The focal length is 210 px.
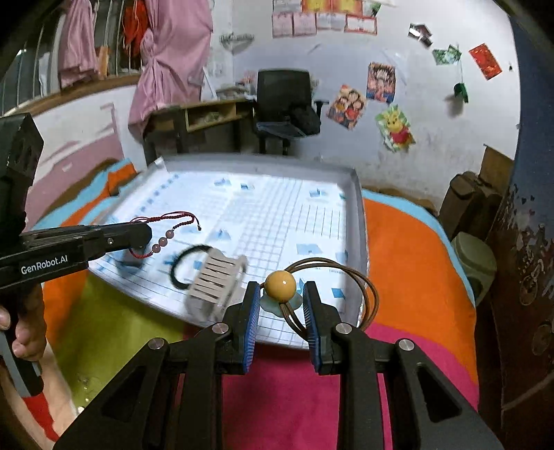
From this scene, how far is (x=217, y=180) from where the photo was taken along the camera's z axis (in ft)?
1.034

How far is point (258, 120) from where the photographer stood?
149.1 centimetres

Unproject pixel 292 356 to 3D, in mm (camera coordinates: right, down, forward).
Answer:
(12, 105, 160)

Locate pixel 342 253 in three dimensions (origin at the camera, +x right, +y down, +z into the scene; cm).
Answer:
(6.6, 2.0, 21.5)

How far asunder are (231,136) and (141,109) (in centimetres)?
118.7

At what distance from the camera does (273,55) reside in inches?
56.06

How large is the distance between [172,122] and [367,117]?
4.999ft

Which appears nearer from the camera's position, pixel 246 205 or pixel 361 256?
pixel 361 256

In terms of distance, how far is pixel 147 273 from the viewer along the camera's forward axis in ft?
0.652

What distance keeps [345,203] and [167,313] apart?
0.240 metres

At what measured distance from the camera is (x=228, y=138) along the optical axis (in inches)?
75.20

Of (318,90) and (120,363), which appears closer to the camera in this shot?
(120,363)

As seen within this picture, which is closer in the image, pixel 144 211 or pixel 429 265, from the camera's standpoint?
pixel 429 265

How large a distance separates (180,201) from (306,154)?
1.828 metres

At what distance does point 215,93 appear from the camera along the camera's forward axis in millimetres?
1239

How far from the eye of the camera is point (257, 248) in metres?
0.224

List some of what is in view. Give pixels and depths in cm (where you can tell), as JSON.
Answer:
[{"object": "brown cord necklace", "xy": [350, 277]}, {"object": "yellow bead", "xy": [280, 283], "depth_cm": 11.0}, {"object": "black chair", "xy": [284, 104], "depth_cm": 146.5}]

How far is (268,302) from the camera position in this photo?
115 millimetres
